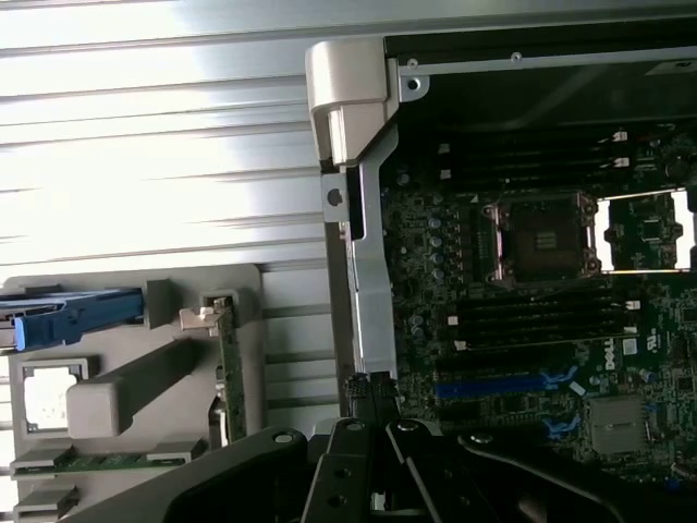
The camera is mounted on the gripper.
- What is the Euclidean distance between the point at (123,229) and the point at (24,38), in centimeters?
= 18.2
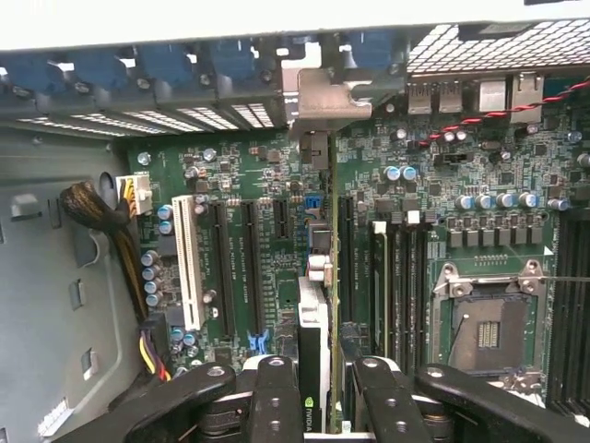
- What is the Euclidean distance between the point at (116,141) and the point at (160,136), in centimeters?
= 2.7
